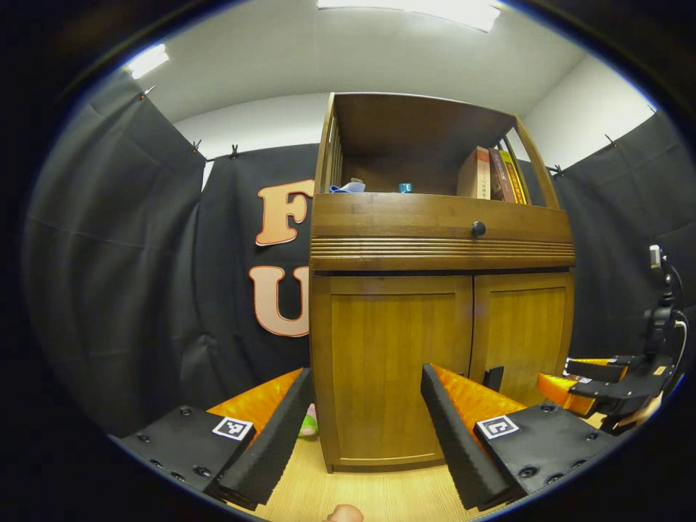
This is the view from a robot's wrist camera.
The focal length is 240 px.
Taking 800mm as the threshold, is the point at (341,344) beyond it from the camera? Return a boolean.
False
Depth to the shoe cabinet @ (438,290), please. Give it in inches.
14.2in.
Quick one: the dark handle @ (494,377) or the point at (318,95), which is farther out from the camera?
The point at (318,95).
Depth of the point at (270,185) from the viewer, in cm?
99.0cm.
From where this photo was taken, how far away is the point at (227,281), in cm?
91.5cm.
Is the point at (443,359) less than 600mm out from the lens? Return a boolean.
True
